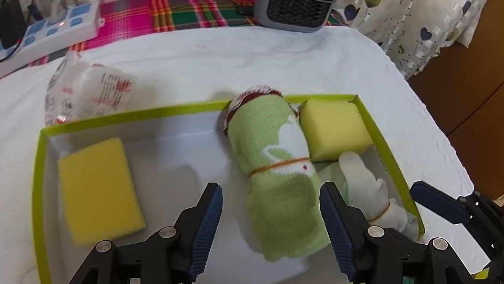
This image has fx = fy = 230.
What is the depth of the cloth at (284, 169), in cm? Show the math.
Actual size ~ 4.0 cm
Endpoints: (249, 180), (311, 162)
Apparent size = sqrt((311 - 249)**2 + (180 - 162)**2) = 65 px
Depth = focal length * actual size / apparent size = 230 * 4.0 / 65 = 14.2 cm
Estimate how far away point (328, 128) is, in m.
0.181
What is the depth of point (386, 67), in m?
0.342
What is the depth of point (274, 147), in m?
0.138
